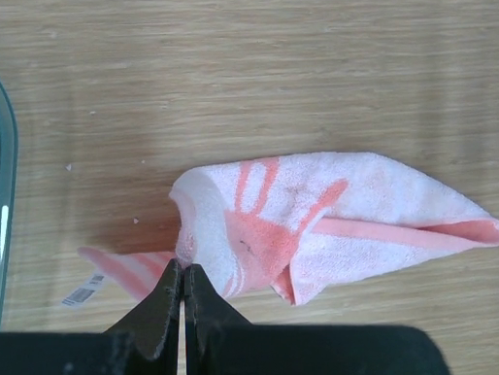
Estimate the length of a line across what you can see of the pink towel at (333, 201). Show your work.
Real span ≈ 12.4 cm
Opposite edges: (327, 152), (344, 282)
Apparent span = sqrt((344 - 327)^2 + (282 - 152)^2) = 131 px
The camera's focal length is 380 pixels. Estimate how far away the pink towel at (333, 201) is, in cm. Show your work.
Depth = focal length * real span / apparent span = 380 * 12.4 / 131 = 36.0 cm
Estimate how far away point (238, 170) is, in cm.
34.2
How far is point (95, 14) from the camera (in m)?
0.32
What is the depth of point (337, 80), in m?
0.35
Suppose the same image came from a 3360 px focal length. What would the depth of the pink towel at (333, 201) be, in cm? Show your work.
Depth = focal length * real span / apparent span = 3360 * 12.4 / 131 = 318.0 cm
